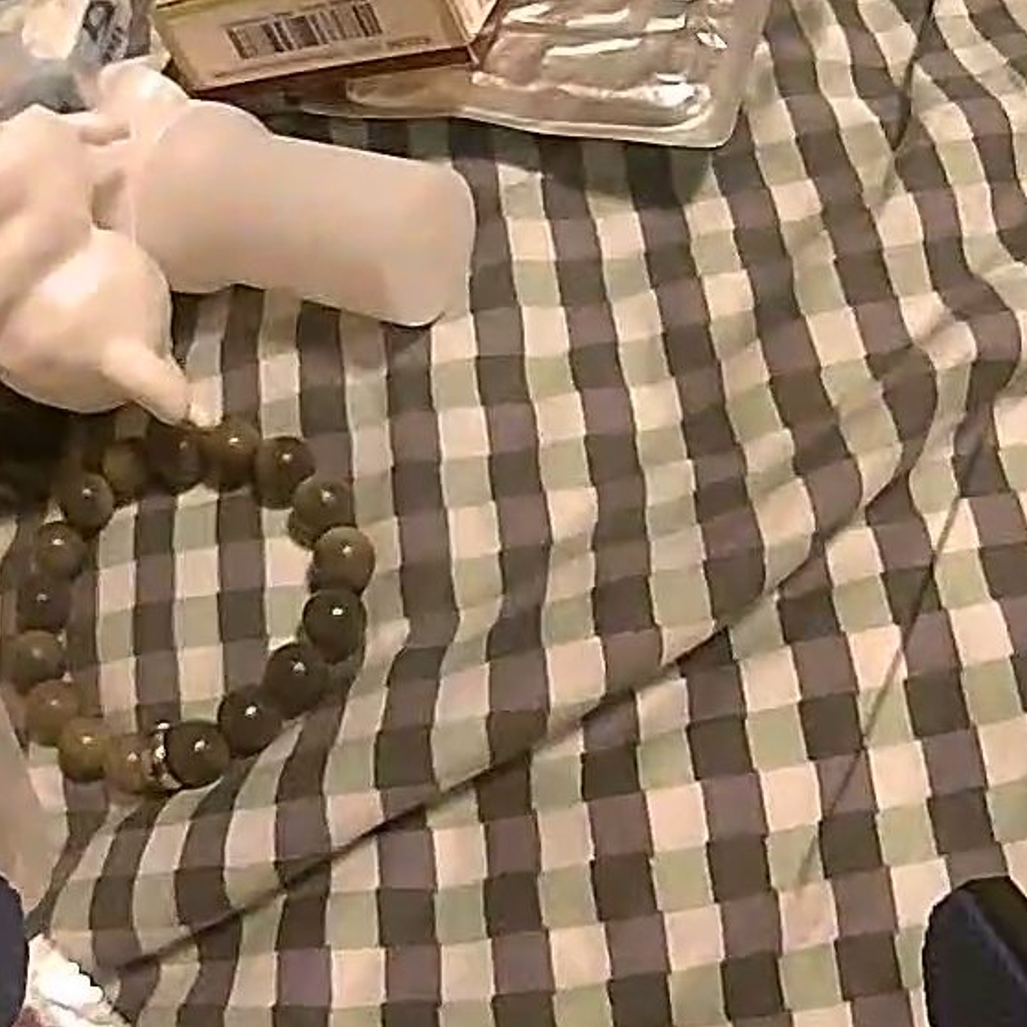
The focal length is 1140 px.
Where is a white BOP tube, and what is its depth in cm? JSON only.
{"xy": [229, 197], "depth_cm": 21.6}
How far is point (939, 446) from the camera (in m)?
0.19
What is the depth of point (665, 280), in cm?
21.9
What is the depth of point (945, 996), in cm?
9.8
